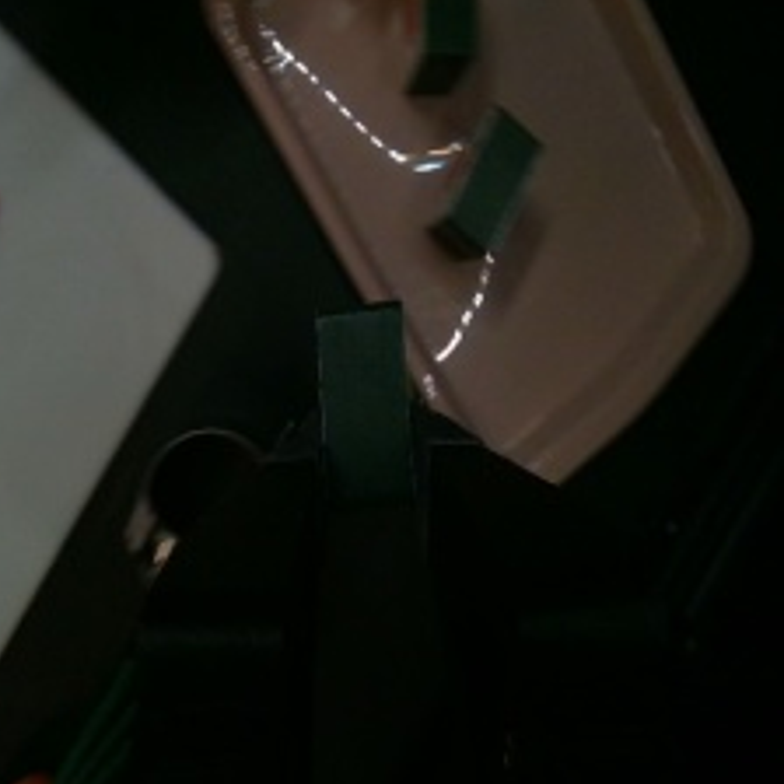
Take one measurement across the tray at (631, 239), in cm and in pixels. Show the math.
True span ~ 15.6 cm
Edges: (330, 241), (664, 50)
Span in pixels = sqrt((664 - 330)**2 + (241 - 50)**2) = 385 px
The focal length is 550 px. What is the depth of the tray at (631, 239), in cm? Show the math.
Distance from the camera = focal length * true span / span in pixels = 550 * 15.6 / 385 = 22.3 cm
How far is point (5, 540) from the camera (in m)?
0.226
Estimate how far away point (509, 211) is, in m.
0.198
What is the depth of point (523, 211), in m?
0.237
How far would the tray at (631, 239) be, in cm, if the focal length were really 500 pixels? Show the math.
Distance from the camera = focal length * true span / span in pixels = 500 * 15.6 / 385 = 20.3 cm
